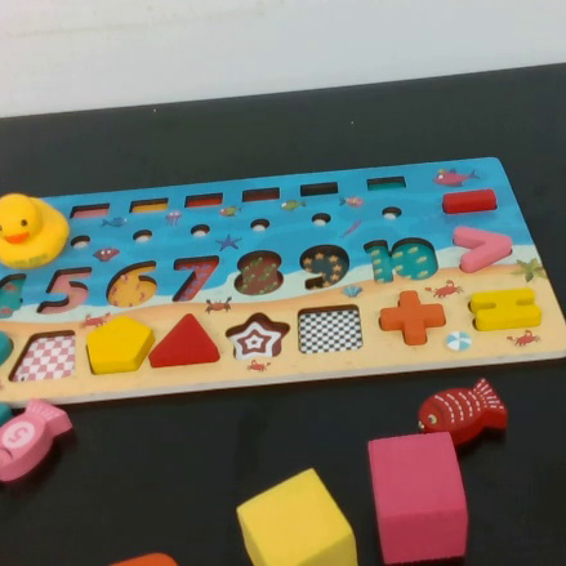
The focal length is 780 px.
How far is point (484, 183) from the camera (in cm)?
55.4
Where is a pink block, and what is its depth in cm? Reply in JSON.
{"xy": [415, 472], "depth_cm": 34.5}
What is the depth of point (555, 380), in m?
0.427
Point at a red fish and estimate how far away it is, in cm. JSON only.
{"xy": [462, 411], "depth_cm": 40.4}
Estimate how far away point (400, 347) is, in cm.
44.8
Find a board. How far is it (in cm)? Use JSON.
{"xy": [293, 259], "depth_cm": 50.7}
